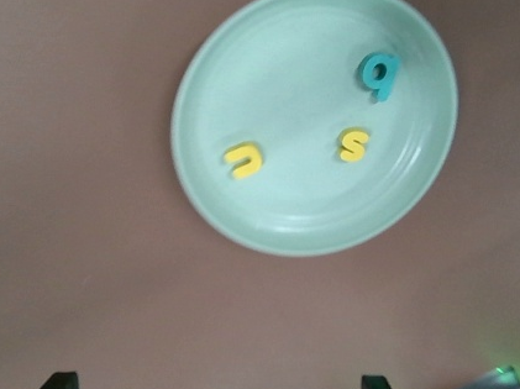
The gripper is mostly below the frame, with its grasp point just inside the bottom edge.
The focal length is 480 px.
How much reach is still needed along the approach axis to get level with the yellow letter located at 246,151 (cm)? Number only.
19.3
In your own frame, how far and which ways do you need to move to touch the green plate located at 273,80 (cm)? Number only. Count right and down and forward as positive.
+2.4, -12.9, +17.8
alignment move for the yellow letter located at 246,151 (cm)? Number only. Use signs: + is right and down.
+0.6, -8.2
